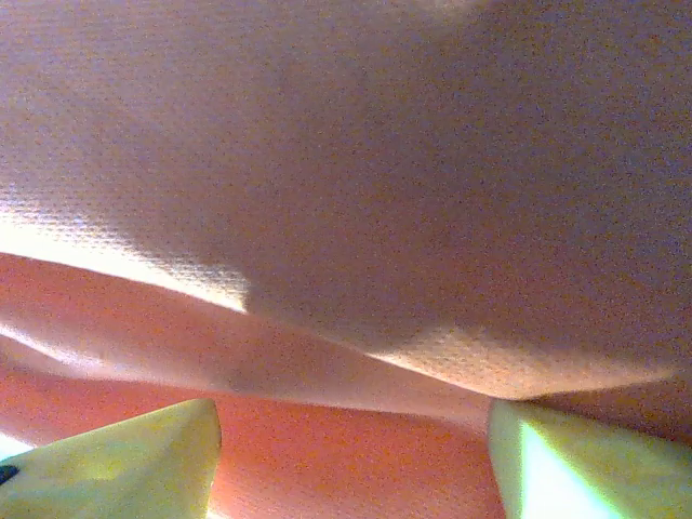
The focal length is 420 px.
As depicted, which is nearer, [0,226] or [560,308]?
[560,308]

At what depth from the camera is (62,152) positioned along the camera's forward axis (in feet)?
0.297

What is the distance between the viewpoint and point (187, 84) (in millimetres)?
82

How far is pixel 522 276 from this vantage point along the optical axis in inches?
2.98

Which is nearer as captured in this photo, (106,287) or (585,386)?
(585,386)

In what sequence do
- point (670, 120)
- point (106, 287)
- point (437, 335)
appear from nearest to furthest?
point (670, 120) < point (437, 335) < point (106, 287)

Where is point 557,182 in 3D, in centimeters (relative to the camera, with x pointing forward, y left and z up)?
(6.8, -3.4, 1.3)

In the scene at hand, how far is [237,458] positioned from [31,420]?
76 millimetres

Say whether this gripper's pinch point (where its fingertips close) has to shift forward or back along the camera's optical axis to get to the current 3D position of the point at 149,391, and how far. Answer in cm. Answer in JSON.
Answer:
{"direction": "forward", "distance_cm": 3.8}

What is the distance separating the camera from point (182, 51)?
8.0 cm

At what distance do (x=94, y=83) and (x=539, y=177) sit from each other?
0.294 feet

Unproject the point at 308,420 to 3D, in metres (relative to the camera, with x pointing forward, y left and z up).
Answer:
(0.111, 0.010, -0.041)

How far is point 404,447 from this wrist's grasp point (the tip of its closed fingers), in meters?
0.021

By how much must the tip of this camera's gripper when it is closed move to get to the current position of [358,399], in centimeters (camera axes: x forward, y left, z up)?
(1.2, -0.1, 0.1)

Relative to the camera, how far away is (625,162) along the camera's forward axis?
0.064m

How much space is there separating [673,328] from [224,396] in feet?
0.342

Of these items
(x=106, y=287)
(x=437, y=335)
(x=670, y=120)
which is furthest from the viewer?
(x=106, y=287)

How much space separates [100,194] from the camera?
9.0 centimetres

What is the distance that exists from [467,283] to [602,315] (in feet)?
0.078

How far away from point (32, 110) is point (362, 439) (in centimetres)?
10.7

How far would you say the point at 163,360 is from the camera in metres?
0.117

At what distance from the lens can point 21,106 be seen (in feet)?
0.301

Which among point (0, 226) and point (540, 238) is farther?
point (0, 226)

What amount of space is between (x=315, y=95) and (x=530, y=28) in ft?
0.116

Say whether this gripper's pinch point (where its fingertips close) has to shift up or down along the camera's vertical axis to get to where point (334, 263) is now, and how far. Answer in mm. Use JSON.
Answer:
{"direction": "up", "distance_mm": 35}

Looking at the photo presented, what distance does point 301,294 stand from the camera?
90mm

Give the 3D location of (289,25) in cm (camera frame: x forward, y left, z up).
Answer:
(7.1, 1.0, 4.1)
